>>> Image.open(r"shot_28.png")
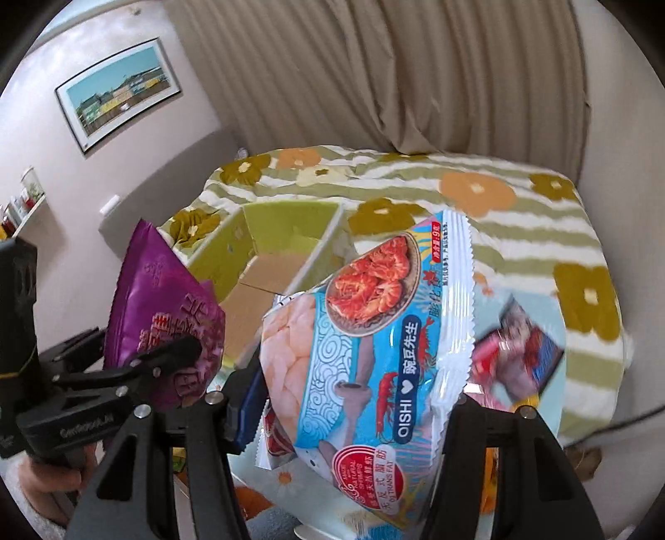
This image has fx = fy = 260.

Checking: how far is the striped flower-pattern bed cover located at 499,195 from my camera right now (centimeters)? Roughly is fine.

about 69 centimeters

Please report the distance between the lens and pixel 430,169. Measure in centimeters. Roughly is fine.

about 87 centimeters

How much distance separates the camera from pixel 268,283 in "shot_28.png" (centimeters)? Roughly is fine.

about 49 centimeters

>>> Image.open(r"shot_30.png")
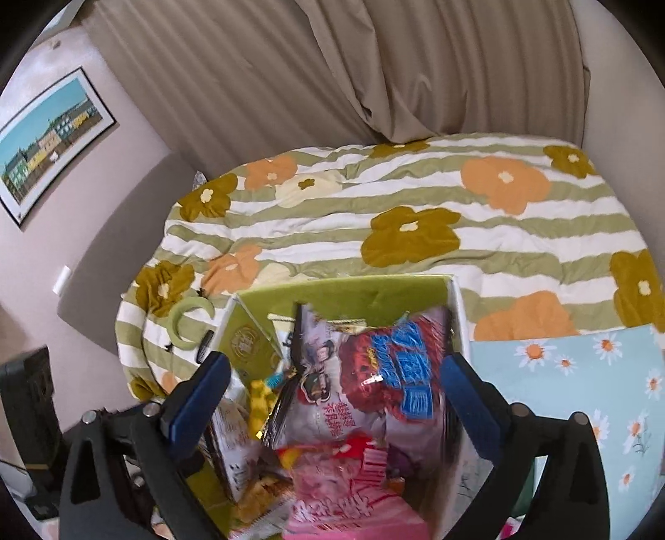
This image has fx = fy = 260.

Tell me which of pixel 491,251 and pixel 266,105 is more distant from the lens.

pixel 266,105

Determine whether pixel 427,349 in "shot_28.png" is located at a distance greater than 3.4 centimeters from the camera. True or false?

true

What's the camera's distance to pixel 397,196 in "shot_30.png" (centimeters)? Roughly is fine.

about 70 centimeters

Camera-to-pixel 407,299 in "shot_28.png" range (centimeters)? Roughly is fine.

about 8 centimeters

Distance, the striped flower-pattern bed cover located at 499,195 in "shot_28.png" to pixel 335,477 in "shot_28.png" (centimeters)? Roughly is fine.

about 91 centimeters

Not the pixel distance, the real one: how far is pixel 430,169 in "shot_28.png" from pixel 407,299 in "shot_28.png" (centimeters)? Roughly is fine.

about 97 centimeters

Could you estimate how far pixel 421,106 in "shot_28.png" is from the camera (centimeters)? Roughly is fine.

about 93 centimeters

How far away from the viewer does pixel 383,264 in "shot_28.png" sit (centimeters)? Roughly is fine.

about 9 centimeters

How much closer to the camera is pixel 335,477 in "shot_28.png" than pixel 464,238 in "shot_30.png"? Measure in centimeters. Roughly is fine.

46 centimeters

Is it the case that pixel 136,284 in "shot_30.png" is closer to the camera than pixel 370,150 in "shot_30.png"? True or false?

true

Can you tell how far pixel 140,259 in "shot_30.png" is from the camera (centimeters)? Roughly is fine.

about 87 centimeters

